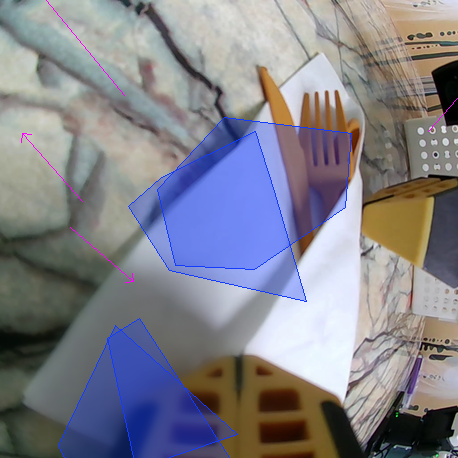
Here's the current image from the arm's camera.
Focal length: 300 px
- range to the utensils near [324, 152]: 4.8 inches
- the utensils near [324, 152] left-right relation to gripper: right
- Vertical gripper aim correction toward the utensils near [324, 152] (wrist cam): up
